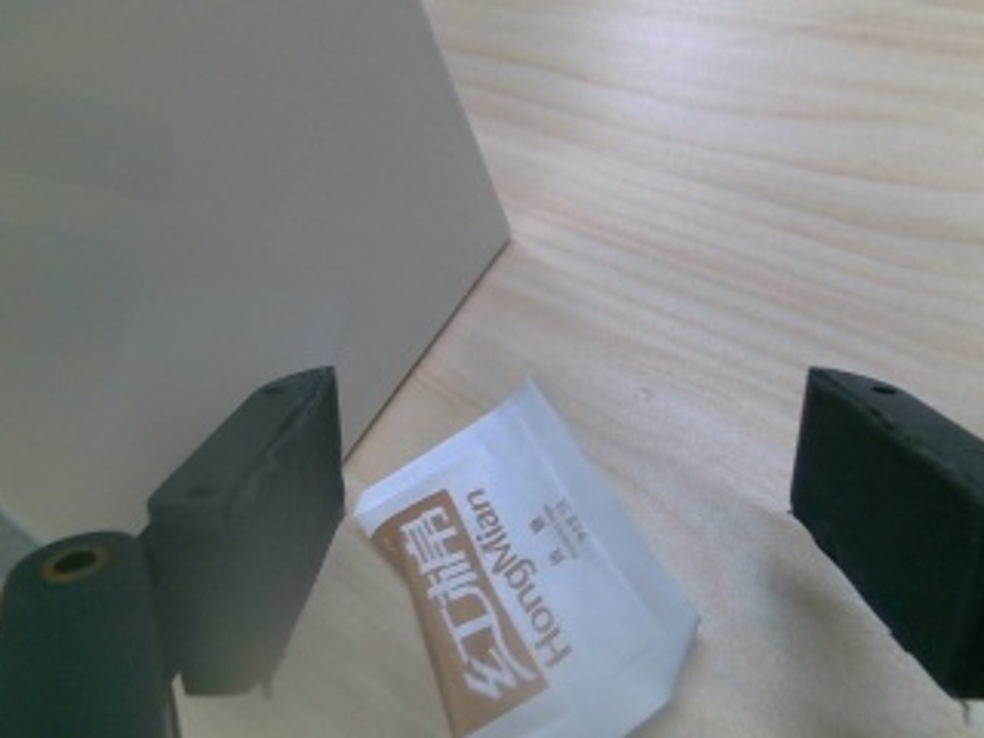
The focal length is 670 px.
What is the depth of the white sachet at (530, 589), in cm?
13.3
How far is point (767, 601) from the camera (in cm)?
12.1
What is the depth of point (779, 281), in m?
0.154
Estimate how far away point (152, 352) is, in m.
0.107
